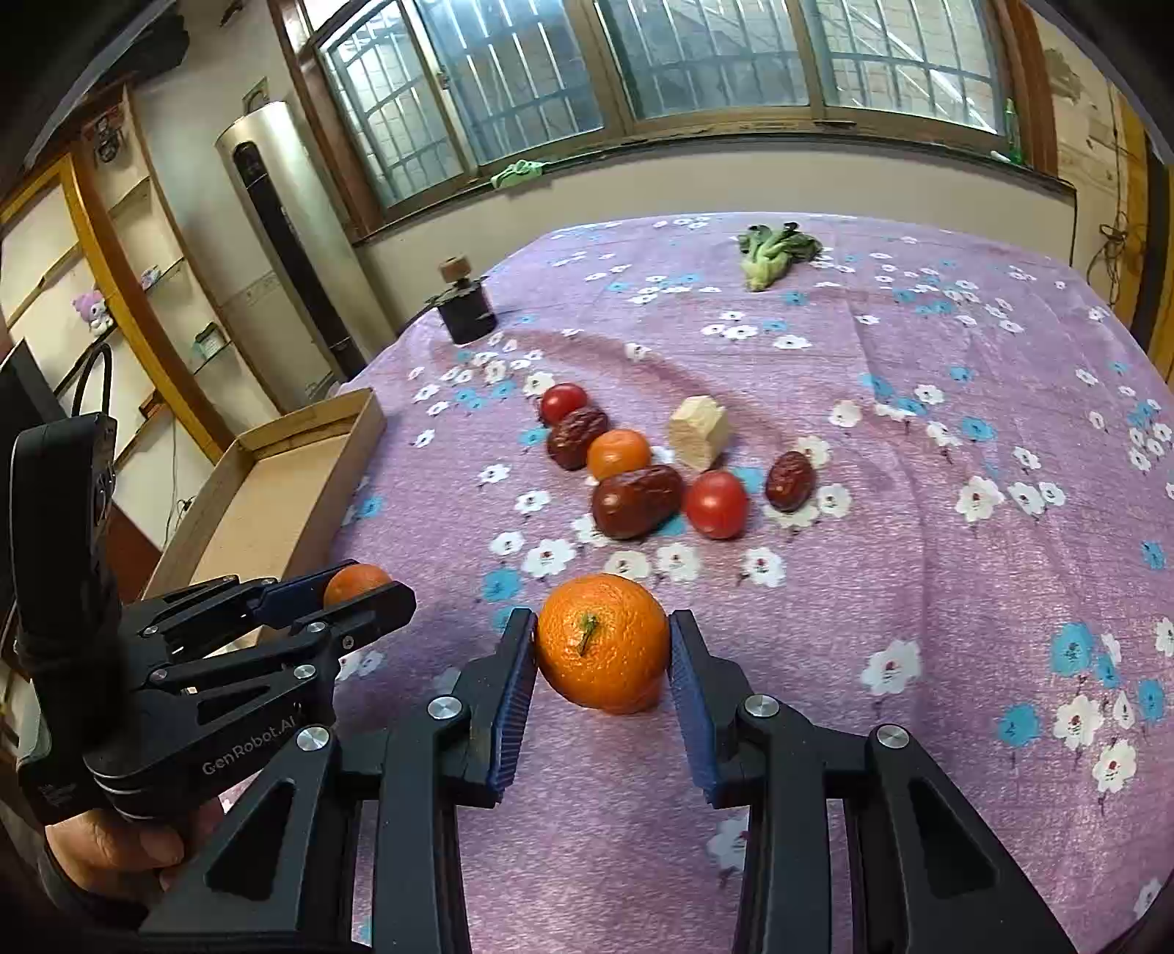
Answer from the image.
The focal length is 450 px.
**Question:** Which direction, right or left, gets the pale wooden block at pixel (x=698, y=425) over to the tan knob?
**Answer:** left

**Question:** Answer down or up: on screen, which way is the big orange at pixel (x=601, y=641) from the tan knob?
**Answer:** down

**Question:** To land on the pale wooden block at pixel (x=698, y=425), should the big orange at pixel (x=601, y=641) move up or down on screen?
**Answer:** up

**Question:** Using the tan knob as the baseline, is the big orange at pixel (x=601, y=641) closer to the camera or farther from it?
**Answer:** closer

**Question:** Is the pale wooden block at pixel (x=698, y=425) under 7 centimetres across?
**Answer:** Yes.

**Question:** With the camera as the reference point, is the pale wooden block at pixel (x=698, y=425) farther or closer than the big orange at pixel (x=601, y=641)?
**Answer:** farther

